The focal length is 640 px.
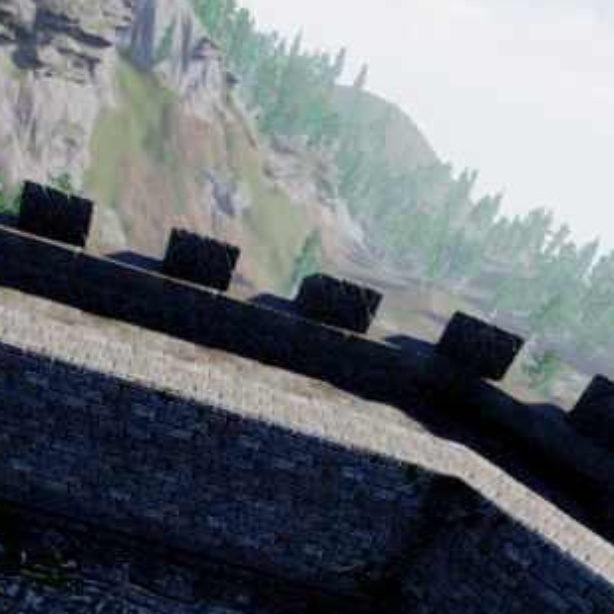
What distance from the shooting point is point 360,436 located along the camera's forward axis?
900cm

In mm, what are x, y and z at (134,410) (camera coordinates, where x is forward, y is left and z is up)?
(8293, 2369, -1429)

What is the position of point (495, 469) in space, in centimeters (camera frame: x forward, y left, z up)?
(959, -266, -244)

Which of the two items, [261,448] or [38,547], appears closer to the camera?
[261,448]

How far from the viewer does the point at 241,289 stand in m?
12.9

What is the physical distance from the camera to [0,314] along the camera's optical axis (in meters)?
8.37

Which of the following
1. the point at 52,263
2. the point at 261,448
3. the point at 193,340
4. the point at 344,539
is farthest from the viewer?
the point at 193,340

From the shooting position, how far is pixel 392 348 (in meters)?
12.9

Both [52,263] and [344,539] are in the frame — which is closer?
[344,539]

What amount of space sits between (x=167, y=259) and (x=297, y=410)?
4.61m

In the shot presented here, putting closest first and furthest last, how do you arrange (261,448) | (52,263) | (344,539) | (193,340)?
(261,448) → (344,539) → (52,263) → (193,340)

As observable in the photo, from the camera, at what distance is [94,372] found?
8055mm

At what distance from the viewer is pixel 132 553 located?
9.74 metres

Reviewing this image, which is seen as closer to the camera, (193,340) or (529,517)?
(529,517)

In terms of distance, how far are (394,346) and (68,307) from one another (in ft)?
20.9

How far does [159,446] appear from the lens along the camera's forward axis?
8510 mm

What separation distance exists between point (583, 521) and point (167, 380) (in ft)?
25.2

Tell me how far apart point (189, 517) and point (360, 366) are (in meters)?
5.23

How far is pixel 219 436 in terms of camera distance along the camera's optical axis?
28.0 feet

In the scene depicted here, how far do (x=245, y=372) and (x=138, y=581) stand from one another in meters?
4.27

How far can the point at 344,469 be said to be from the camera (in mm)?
8835

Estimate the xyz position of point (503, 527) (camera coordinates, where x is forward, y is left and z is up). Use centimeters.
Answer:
(862, -254, -298)

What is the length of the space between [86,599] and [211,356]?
4.99 meters
